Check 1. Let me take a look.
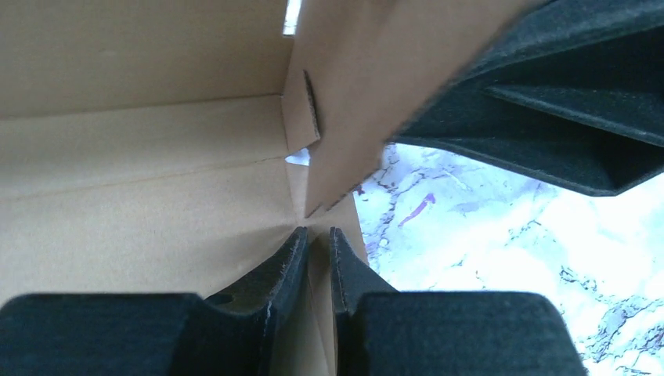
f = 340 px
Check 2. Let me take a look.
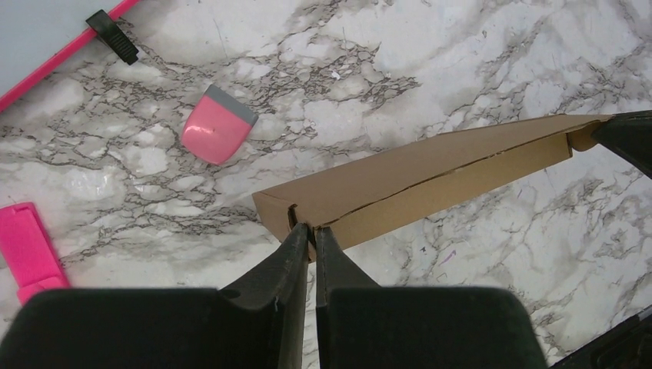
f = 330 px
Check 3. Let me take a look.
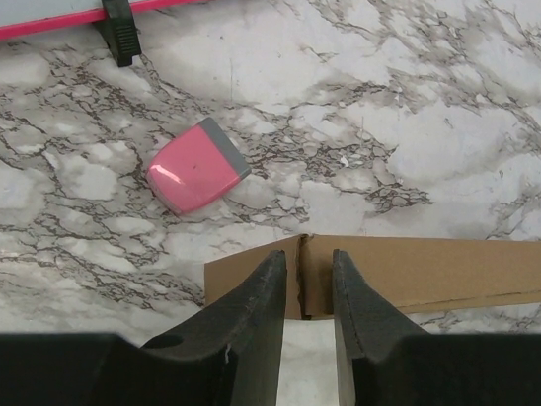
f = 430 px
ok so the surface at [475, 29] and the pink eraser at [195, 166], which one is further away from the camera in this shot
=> The surface at [475, 29]
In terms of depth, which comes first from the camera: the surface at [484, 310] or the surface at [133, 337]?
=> The surface at [133, 337]
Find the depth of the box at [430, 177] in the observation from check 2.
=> Around 183 mm
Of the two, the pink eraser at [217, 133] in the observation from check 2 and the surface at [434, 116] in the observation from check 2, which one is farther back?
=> The surface at [434, 116] in the observation from check 2
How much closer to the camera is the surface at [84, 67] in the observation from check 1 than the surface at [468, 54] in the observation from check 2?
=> 241 mm
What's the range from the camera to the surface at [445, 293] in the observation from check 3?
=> Around 164 mm
